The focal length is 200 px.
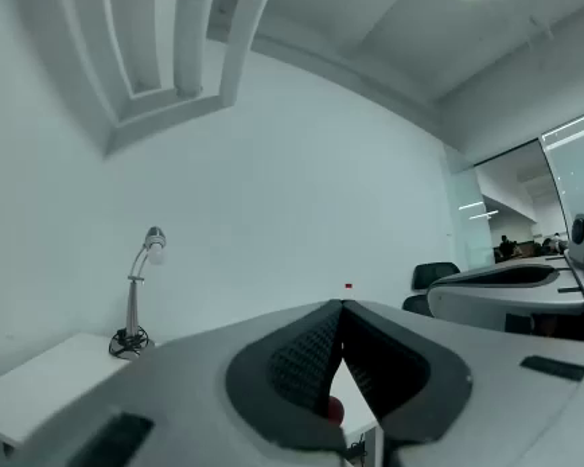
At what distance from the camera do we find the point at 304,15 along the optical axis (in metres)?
1.290

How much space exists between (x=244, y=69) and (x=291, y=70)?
0.339 metres

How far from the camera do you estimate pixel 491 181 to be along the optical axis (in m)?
2.275

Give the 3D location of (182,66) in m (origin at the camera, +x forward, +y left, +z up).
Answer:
(0.710, 0.537, 0.710)

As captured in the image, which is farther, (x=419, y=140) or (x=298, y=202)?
(x=419, y=140)

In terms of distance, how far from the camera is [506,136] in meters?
1.364

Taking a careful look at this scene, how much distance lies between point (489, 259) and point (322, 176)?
2.208 metres

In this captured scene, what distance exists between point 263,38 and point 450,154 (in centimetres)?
228.3

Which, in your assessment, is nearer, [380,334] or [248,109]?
[380,334]

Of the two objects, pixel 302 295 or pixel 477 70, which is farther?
pixel 477 70

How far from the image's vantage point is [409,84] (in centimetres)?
191.5

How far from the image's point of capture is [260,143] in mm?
996

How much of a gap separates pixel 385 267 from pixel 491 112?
100.26 inches

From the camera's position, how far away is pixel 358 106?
4.298ft

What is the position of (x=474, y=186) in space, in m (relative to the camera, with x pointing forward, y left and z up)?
(1.774, -2.174, 0.515)

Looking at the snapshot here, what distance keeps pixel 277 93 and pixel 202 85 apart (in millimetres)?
441

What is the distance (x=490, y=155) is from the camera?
159.9cm

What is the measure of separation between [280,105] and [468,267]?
6.919 ft

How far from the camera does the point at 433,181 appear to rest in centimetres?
150.0

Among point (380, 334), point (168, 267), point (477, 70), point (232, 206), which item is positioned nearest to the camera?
point (380, 334)

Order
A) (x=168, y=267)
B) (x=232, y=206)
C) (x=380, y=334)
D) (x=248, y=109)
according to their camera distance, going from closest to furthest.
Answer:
1. (x=380, y=334)
2. (x=168, y=267)
3. (x=232, y=206)
4. (x=248, y=109)

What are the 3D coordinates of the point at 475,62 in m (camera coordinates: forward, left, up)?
(1.303, -2.201, 2.123)

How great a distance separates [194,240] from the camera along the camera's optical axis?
837 millimetres
